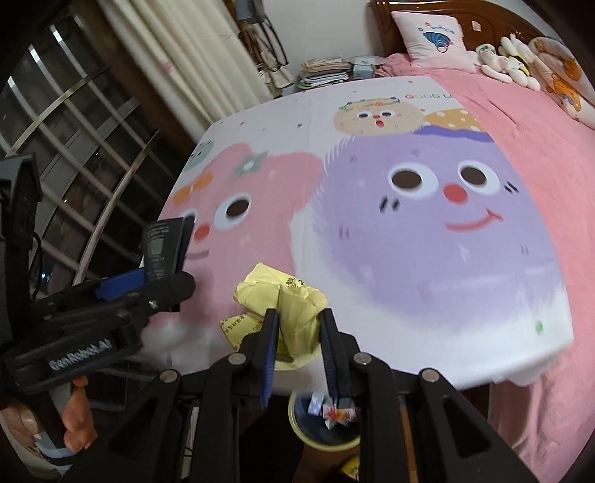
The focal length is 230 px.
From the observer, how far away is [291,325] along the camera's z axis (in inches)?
4.24

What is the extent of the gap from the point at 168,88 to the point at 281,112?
1.350 feet

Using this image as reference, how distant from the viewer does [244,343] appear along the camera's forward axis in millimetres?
93

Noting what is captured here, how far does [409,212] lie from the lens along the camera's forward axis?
23.4cm

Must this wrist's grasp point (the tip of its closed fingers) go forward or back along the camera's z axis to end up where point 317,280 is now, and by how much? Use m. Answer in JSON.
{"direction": "forward", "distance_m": 0.105}

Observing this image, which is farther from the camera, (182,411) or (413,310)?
(413,310)

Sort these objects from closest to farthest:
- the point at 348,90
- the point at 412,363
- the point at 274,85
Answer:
the point at 412,363 < the point at 348,90 < the point at 274,85

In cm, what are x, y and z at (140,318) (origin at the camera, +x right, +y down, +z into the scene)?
(-8.4, 3.3, 9.6)

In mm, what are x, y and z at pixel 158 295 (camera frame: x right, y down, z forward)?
(-82, 23, 115)

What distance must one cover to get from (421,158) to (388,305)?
0.21 m

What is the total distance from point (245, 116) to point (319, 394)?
2.079 feet

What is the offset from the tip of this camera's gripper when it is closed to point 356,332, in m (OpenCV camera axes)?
(0.052, 0.034, 0.067)

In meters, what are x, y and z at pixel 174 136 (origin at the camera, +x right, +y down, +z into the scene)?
(-0.471, -0.454, 0.686)

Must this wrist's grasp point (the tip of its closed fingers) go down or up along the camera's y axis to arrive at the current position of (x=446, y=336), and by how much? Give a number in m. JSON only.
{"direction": "down", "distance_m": 0.036}

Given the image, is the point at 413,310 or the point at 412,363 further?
the point at 413,310

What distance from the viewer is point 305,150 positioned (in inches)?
13.78

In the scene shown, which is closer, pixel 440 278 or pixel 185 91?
pixel 440 278

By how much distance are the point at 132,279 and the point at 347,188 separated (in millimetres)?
262

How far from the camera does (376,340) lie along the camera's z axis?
0.19 meters

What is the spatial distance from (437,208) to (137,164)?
813mm

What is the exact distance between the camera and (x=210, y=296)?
0.27 metres

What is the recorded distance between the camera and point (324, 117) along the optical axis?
1.278ft

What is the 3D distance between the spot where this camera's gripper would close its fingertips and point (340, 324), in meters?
0.09

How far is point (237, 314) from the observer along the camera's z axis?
24.8 cm

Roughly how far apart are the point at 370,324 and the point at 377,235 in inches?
3.77

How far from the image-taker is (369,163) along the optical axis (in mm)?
290

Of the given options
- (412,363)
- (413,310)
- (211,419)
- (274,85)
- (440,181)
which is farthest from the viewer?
(274,85)
